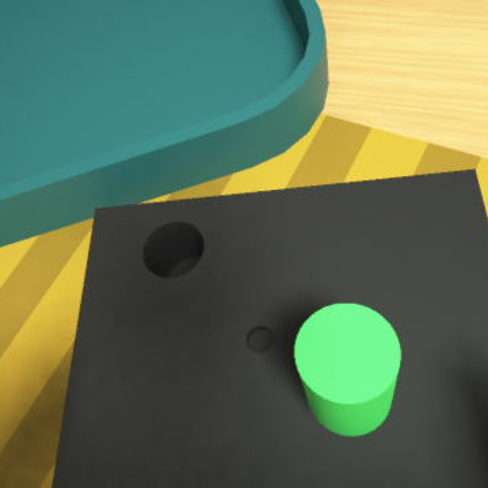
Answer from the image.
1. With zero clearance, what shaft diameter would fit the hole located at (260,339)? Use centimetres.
0.8 cm
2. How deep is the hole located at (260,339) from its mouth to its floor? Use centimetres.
0.3 cm
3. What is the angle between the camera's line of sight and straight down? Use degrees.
31 degrees
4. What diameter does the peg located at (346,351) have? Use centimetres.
2.2 cm
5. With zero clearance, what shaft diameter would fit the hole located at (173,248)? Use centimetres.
2.1 cm
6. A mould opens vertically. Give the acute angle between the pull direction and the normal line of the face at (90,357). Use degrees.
0 degrees
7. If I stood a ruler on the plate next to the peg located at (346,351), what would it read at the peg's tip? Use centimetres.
3.6 cm
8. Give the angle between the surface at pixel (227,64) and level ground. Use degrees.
0 degrees
